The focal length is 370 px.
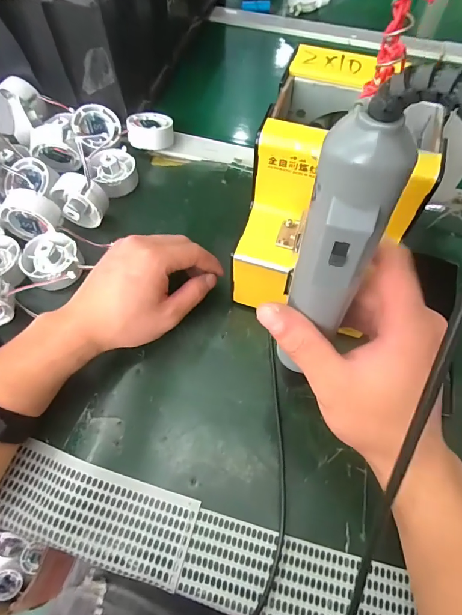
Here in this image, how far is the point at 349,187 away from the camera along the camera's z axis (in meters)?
0.13

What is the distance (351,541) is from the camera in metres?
0.27

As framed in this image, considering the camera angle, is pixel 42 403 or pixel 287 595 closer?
pixel 287 595

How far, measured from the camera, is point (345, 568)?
250 millimetres

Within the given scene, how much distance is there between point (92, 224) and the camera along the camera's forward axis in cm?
40.6

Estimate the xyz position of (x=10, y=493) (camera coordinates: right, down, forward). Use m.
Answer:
(-0.163, 0.137, 0.276)

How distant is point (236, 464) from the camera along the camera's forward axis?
291 mm

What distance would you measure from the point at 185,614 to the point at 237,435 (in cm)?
27.6

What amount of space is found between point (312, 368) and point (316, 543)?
0.15 m

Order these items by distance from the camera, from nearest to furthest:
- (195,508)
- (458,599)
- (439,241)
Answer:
(458,599) < (195,508) < (439,241)

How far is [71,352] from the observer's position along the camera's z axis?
269 millimetres

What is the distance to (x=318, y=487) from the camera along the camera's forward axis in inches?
11.19

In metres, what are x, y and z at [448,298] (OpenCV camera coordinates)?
(0.211, -0.009, 0.363)

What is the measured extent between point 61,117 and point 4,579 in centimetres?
79.7

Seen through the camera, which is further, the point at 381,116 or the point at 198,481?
the point at 198,481

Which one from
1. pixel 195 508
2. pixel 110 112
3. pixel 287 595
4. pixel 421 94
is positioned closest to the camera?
pixel 421 94

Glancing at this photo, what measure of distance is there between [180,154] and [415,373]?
39.0 cm

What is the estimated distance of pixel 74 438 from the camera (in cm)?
29.6

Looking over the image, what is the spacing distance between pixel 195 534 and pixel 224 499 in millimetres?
30

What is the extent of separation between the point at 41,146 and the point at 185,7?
0.35 m

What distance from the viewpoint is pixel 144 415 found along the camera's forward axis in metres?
0.31

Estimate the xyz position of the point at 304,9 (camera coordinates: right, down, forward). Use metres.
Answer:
(0.124, -0.508, 0.636)

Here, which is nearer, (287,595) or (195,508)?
(287,595)
